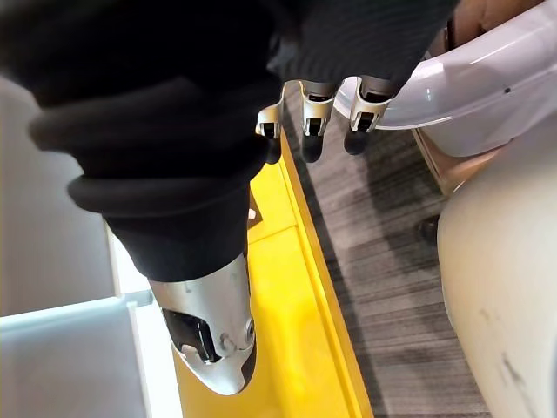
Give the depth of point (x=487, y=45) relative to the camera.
10.5 centimetres
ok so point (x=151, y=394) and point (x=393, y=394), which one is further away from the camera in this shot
Point (x=151, y=394)
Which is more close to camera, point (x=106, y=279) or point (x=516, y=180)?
Point (x=516, y=180)
